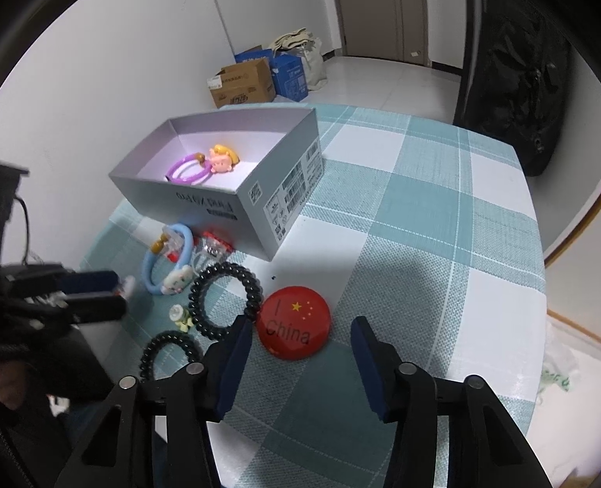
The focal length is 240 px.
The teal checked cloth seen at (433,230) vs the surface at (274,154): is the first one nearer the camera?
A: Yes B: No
B: No
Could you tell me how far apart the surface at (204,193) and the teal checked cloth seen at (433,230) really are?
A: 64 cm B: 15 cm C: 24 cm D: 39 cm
B: 15 cm
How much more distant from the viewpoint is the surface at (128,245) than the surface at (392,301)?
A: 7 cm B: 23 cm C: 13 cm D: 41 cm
A: 7 cm
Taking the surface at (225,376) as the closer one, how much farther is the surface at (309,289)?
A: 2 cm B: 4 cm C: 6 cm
C: 6 cm
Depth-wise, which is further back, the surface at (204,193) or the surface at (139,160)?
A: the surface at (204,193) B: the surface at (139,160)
B: the surface at (139,160)
